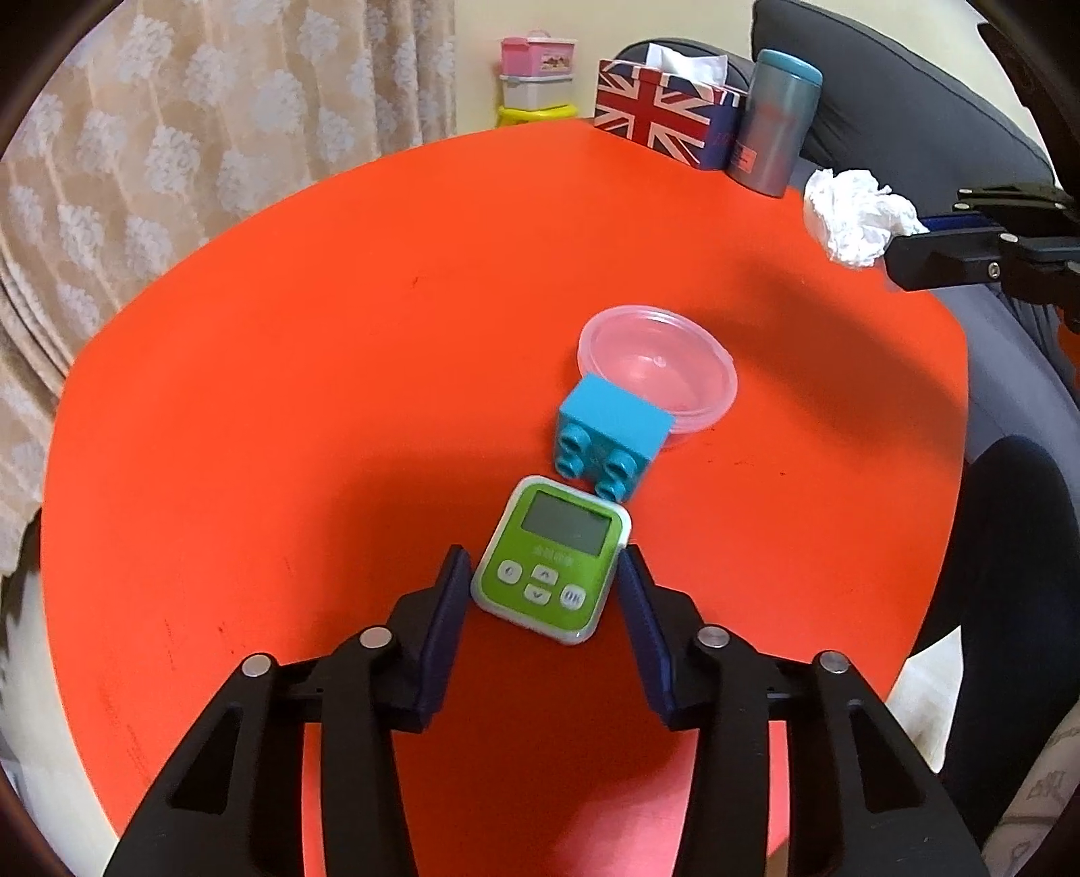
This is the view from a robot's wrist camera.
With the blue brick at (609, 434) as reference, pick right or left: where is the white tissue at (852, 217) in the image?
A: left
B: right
B
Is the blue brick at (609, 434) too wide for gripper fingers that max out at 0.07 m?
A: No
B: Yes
A
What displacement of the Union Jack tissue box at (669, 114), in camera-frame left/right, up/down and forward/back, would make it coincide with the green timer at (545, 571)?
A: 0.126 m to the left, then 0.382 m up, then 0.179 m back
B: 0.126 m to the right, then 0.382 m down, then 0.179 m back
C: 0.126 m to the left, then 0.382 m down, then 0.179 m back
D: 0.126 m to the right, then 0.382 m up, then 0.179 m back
C
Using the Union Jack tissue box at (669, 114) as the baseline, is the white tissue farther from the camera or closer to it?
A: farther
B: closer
B
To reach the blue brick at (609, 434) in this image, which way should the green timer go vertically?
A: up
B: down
A
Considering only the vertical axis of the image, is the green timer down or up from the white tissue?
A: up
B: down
B
